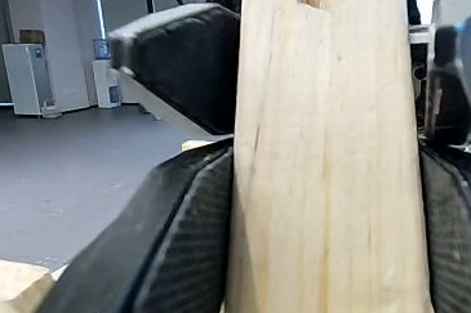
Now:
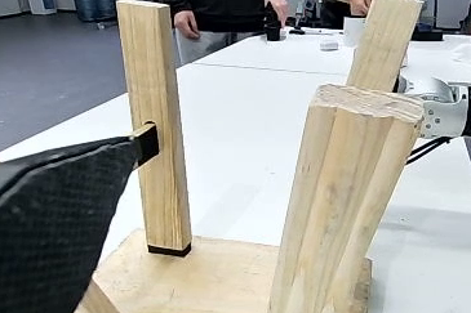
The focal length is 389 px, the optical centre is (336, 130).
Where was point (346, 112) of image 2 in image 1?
moved
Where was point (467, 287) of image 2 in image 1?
out of view
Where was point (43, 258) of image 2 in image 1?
on the gripper
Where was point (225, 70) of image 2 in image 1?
hidden
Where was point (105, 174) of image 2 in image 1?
on the gripper
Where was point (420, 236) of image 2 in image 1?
out of view
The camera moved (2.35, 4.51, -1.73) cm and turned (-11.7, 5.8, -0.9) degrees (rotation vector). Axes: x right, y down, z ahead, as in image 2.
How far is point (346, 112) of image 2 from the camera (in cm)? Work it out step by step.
In image 1: it moved, so can't triangulate
Depth ≈ 17.7 cm
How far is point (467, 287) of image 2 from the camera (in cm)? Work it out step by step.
In image 1: out of view, so can't triangulate
Depth ≈ 34.8 cm
